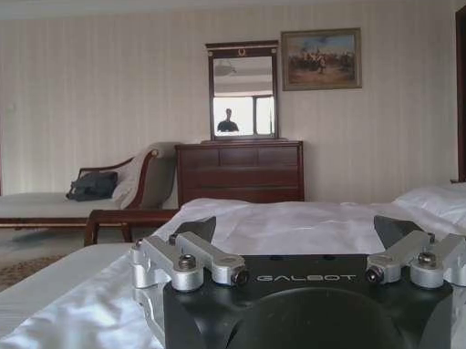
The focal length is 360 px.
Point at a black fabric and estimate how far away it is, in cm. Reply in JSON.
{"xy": [97, 186], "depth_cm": 322.8}
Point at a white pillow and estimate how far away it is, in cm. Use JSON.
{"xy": [460, 209], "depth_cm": 126.9}
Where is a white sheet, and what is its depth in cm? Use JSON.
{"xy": [24, 204], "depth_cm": 312.3}
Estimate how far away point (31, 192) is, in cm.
371.0
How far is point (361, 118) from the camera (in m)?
3.626
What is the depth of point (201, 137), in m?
3.716
